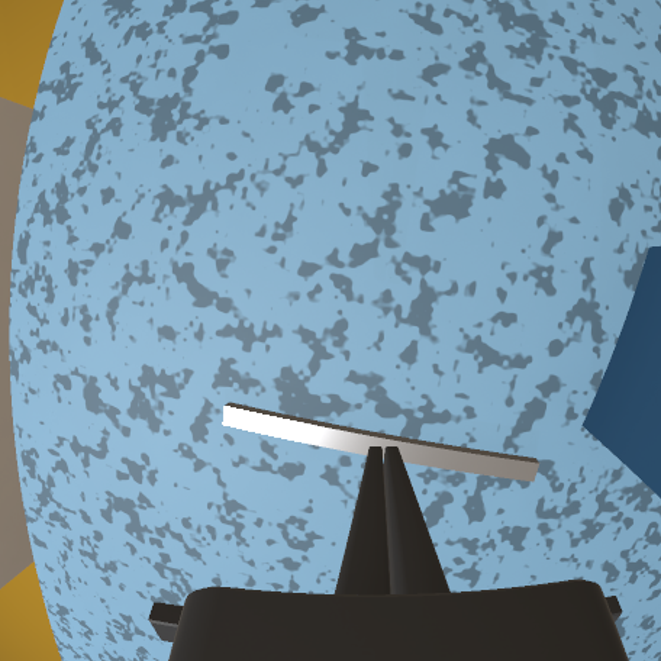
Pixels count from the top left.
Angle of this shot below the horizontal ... 79 deg
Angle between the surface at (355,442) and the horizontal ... 1 deg
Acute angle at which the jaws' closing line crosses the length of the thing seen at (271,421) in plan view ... 9 deg
